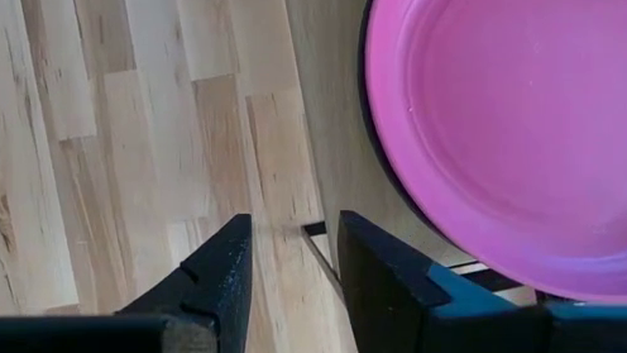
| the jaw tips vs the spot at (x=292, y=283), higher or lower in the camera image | Higher. |
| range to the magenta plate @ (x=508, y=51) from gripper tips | 6.5 in. |
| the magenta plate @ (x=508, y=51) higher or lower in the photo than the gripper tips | Higher. |
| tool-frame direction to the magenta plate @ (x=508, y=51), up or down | Up. |
